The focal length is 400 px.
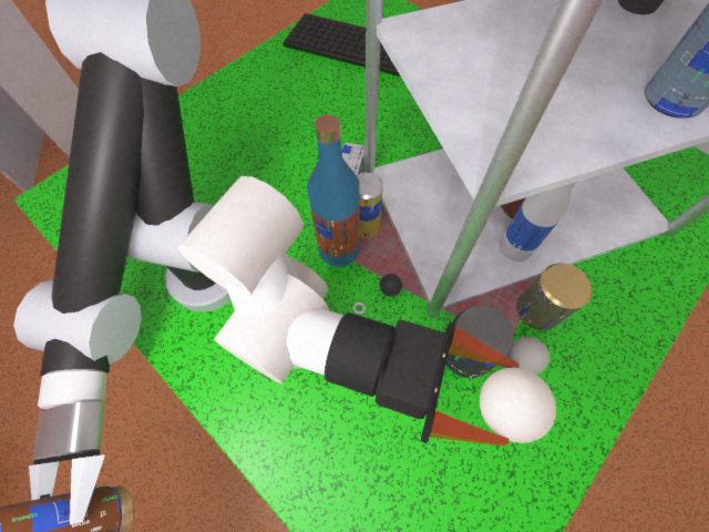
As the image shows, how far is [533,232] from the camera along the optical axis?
61.8 centimetres

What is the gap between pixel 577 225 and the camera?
737 millimetres

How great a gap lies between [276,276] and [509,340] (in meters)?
0.342

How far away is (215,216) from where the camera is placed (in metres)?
0.359

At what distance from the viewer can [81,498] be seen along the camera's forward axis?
43.8cm

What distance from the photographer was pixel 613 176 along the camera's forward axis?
787 mm

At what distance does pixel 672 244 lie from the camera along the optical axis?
0.731 meters

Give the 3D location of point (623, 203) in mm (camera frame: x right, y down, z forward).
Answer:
(515, -120, 758)

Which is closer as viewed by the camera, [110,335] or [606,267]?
[110,335]

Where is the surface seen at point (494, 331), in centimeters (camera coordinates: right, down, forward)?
(19.5, 9.2, 54.9)

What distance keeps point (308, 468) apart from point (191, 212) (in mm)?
396

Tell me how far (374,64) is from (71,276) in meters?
0.495

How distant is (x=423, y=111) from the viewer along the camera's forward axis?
0.468m

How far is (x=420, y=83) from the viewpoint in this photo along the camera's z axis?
1.565 ft

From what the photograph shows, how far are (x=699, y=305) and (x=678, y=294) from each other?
0.996 metres

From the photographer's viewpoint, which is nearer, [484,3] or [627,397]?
[484,3]
